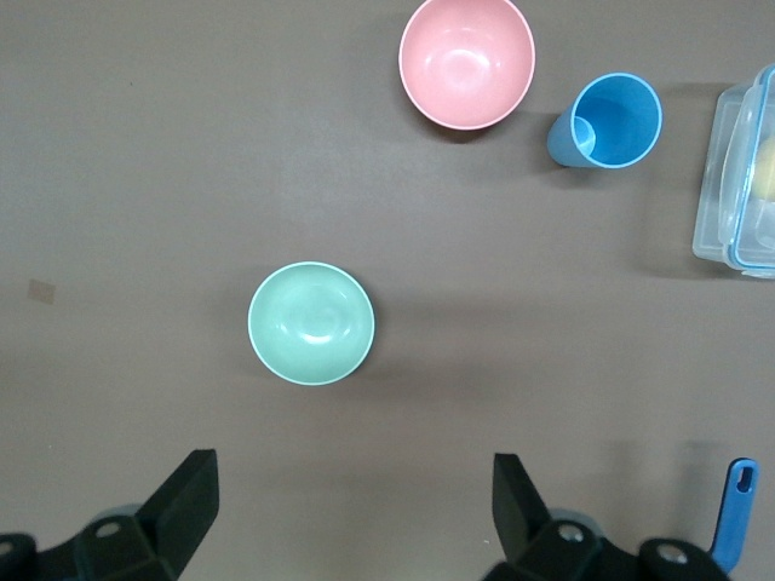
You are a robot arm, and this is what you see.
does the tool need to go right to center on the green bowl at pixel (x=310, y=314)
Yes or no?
no
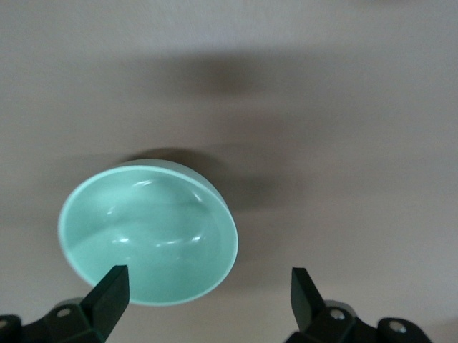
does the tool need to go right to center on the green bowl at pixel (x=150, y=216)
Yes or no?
no
